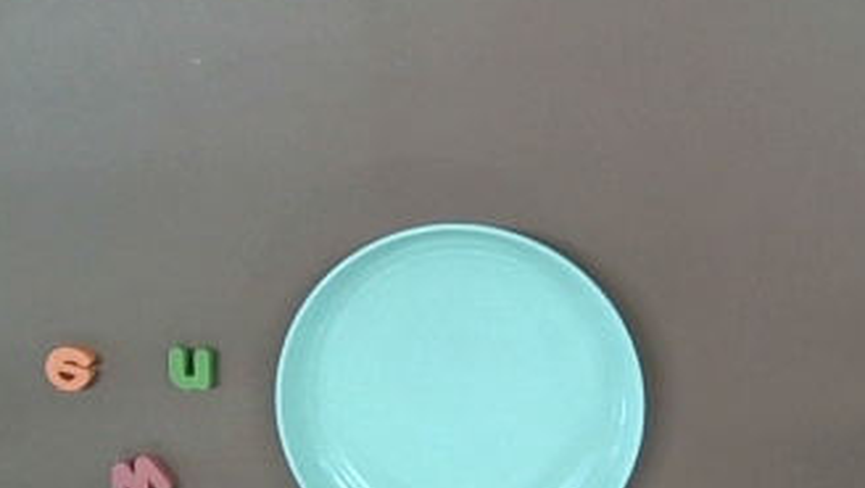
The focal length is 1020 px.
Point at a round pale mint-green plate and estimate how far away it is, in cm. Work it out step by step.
Pixel: (462, 399)
Edges: (295, 319), (626, 484)
Size in pixels = sqrt((626 - 295)^2 + (484 - 319)^2) = 370 px
True size ≈ 19.9 cm
Depth = focal length * true size / size in pixels = 1020 * 19.9 / 370 = 54.9 cm
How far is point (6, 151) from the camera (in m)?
0.562
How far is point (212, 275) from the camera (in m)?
0.568
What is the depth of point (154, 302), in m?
0.571
